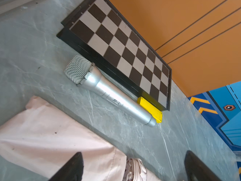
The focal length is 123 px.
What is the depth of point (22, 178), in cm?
15.5
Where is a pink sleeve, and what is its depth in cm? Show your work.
Position in the image: (49, 142)
Edges: (0, 126), (124, 168)
Size in the image = √((124 − 0)² + (168 − 126)²) = 131 px
Physical size ≈ 18.1 cm
Distance = focal length × physical size / size in the image = 123 × 18.1 / 131 = 17.0 cm
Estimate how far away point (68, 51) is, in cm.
24.6
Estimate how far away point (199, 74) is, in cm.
48.4
